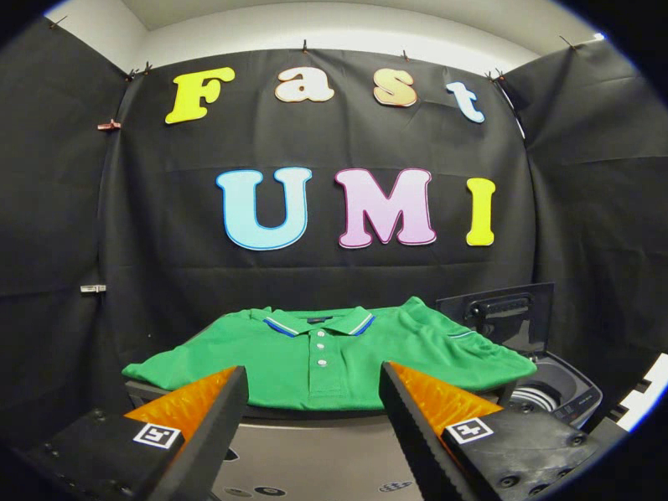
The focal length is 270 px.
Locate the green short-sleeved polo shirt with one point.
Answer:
(315,353)

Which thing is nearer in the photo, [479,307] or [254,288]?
[479,307]

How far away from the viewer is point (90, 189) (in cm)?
70.0

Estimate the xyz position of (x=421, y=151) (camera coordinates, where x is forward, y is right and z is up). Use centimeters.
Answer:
(99.3, 35.3, 45.2)

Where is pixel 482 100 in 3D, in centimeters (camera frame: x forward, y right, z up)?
(106.3, 79.0, 88.7)

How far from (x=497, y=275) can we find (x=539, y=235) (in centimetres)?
33.8

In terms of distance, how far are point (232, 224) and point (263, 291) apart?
283mm

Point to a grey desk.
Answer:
(307, 458)

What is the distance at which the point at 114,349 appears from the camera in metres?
0.771

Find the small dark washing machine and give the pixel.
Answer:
(554,391)

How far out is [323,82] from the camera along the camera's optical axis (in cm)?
93.5

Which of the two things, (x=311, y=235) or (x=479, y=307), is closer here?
(x=479, y=307)

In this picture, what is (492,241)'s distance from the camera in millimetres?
1019

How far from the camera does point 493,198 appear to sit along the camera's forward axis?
3.380 feet

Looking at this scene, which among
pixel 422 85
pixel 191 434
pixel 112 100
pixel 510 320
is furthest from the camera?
pixel 422 85

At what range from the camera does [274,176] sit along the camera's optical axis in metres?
0.905

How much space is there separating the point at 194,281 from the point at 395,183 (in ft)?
2.716

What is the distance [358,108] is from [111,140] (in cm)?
104.0

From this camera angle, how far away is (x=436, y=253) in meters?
0.981

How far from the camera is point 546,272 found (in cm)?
97.0
